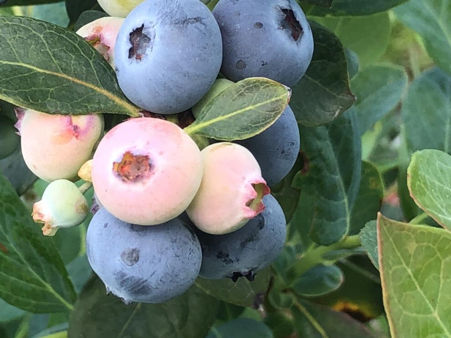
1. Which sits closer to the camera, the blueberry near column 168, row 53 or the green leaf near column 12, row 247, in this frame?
The blueberry sits closer.
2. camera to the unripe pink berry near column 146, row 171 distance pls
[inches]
Close to 4 in.
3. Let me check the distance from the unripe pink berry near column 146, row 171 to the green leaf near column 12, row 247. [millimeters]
My estimate is 83 mm.
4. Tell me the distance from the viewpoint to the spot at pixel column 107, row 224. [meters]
That's 0.12 m.
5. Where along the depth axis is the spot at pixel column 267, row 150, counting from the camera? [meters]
Close to 0.13 m.
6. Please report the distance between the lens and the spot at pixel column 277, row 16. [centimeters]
12 cm or so.
